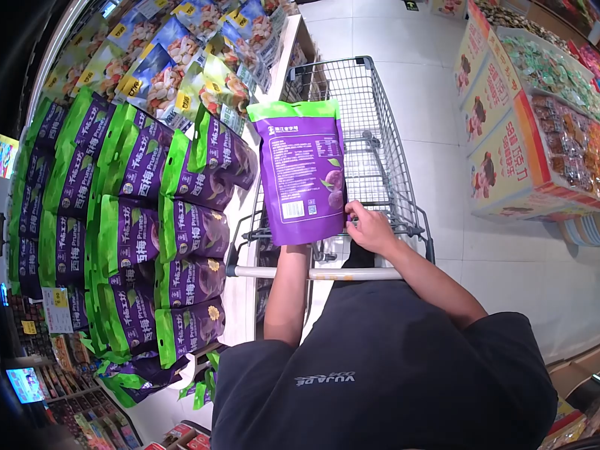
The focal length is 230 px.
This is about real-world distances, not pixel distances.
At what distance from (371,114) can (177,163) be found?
866mm

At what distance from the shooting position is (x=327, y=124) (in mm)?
439

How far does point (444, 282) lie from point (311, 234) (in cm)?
27.7

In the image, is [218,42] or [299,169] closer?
[299,169]

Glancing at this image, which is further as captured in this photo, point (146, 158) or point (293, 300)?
point (146, 158)

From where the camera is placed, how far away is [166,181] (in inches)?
21.41

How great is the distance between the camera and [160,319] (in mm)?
501

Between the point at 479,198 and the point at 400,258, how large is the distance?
1091 mm

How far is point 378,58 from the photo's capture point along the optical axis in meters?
1.478

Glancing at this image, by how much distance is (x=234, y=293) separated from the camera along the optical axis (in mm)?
747

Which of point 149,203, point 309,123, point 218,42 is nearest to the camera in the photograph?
point 309,123

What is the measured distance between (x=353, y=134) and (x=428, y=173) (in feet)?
2.372

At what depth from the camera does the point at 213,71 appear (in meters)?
0.546

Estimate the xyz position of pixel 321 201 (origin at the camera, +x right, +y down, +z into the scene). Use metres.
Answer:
(0.041, -0.044, 0.432)

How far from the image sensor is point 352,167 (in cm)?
99.5

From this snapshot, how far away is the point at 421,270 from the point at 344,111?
0.890 meters

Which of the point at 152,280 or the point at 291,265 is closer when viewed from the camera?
the point at 291,265

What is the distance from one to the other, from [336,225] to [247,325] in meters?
0.476

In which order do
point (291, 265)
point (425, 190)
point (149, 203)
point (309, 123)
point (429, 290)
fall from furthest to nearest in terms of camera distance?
1. point (425, 190)
2. point (149, 203)
3. point (291, 265)
4. point (309, 123)
5. point (429, 290)

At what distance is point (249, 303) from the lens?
0.710 meters

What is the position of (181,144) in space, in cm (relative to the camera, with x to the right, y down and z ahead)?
(-34.2, -22.7, 56.8)

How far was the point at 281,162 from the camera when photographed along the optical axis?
0.413 metres

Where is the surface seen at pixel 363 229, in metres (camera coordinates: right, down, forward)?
(0.125, 0.008, 0.445)
